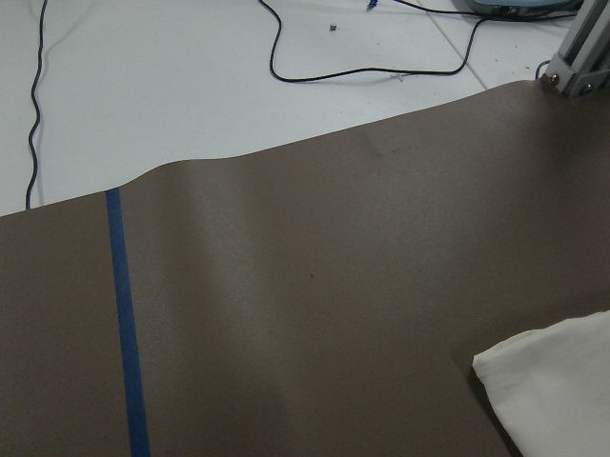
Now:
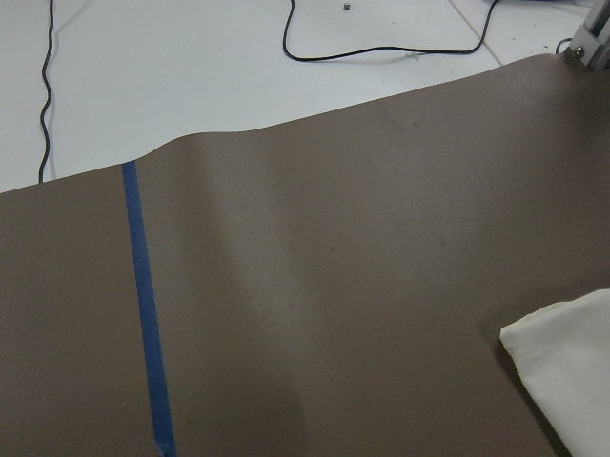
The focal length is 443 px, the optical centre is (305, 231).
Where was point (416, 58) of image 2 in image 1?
[401, 79]
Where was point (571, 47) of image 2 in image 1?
[547, 73]
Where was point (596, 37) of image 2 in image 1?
[569, 66]
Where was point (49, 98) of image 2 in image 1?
[37, 119]
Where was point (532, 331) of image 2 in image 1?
[504, 359]
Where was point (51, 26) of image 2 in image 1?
[41, 46]
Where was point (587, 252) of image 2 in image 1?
[559, 279]
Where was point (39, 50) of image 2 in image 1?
[27, 69]
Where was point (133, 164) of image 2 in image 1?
[117, 191]
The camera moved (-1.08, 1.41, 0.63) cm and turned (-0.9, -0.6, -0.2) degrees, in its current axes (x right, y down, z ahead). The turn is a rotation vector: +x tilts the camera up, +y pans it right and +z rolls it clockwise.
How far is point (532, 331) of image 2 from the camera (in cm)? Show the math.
Match in image 1: (504, 359)
Lens distortion: small
Corrected for the turn = (504, 359) rotated by (0.9, 0.6, 0.2) degrees = (508, 353)
Disparity in x = 508 - 532 = -24 px
Pixels from centre = 508 - 305 = 203 px
Depth = (focal length * move right - pixels from centre * move ahead) / disparity = (443 * (-1.08) - 203 * 0.63) / (-24) = (-478.44 - 127.89) / (-24) = -606.33 / (-24) = 25.3 cm
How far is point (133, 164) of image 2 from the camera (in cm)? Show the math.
Match in image 1: (117, 191)
Lens distortion: small
Corrected for the turn = (117, 191) rotated by (0.9, 0.6, 0.2) degrees = (122, 184)
Disparity in y = 184 - 164 = 20 px
Pixels from centre = 184 - 231 = -47 px
Depth = (focal length * move down - pixels from centre * move ahead) / disparity = (443 * 1.41 - (-47) * 0.63) / 20 = (624.63 - (-29.61)) / 20 = 654.24 / 20 = 32.7 cm
